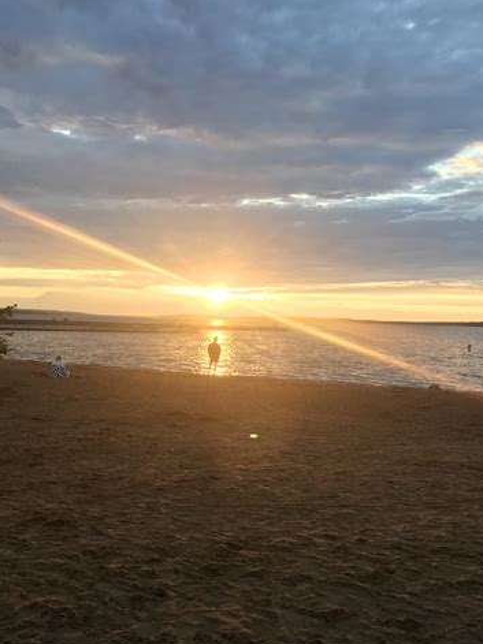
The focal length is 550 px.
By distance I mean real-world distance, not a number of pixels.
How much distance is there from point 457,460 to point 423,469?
1443 millimetres

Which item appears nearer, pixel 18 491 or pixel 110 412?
pixel 18 491

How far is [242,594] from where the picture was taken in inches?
220

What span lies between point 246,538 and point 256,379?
2426 centimetres

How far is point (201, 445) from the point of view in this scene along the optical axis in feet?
43.1

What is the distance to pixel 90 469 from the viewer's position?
10.3 meters

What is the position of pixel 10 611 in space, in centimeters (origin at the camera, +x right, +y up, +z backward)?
(-218, -273, -496)

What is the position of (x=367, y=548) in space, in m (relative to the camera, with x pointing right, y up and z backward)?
(1.61, -2.92, -6.86)

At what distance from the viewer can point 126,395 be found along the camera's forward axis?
72.2 feet

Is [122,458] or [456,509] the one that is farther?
[122,458]

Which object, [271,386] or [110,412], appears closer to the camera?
[110,412]

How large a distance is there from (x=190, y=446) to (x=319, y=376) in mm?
31618

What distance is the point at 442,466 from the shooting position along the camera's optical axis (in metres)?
11.8

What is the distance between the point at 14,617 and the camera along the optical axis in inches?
192

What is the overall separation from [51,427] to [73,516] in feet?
23.9

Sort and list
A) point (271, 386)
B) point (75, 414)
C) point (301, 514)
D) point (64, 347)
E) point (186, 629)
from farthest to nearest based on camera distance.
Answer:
point (64, 347), point (271, 386), point (75, 414), point (301, 514), point (186, 629)

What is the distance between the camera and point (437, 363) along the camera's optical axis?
66201 mm

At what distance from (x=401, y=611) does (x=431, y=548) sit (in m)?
1.89

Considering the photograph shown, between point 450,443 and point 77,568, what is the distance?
11.3 meters

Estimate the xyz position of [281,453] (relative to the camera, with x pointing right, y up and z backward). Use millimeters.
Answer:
(918, -3058, -12532)

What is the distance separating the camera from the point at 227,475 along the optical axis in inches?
409

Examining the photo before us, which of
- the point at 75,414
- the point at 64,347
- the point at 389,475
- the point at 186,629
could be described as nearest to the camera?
the point at 186,629

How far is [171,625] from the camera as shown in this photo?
16.1 feet
